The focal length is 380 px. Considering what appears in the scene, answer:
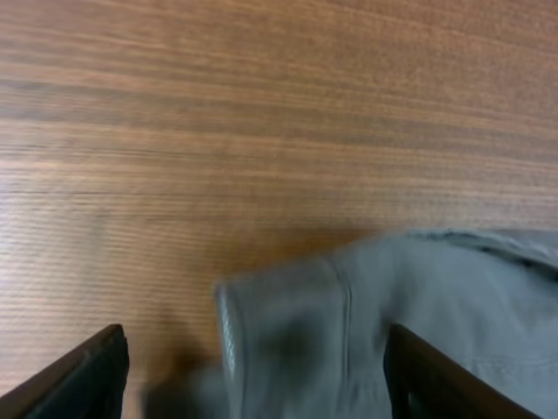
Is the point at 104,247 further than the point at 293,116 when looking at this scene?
No

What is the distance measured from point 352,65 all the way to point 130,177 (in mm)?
111

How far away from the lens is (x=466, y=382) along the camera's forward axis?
0.066 metres

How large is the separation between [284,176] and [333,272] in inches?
1.73

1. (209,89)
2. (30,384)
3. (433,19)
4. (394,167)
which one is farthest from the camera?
(433,19)

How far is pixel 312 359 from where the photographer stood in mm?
147

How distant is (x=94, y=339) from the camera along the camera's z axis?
80 mm

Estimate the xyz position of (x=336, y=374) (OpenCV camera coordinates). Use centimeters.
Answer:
(2.3, 6.5, 15.0)

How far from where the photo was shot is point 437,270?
0.173 metres

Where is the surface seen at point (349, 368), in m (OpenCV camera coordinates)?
(0.028, 0.063, 0.152)

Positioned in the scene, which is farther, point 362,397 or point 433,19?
point 433,19

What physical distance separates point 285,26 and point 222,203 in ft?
0.277

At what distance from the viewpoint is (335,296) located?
6.00 inches

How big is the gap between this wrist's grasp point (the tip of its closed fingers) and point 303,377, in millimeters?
61

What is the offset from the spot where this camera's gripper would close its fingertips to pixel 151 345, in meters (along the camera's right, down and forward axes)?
(-0.039, 0.014, 0.035)

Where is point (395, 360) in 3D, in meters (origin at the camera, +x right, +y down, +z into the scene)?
(0.027, 0.035, 0.090)

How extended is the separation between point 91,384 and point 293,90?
132 mm

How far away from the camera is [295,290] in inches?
5.80

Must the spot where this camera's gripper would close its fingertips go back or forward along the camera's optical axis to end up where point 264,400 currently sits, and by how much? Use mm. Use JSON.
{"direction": "forward", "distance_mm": 44}

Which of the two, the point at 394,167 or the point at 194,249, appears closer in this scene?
the point at 194,249

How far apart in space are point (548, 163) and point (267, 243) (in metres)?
0.165

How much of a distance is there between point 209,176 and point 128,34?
0.063 meters

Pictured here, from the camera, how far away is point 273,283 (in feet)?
0.478

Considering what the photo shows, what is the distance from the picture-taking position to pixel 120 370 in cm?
8.8

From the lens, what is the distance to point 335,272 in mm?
154

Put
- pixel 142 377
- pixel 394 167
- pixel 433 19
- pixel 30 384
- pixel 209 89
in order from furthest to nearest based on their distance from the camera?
pixel 433 19 → pixel 394 167 → pixel 209 89 → pixel 142 377 → pixel 30 384

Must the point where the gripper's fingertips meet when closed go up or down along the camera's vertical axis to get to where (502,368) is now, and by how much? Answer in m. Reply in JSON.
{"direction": "down", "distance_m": 0.040}
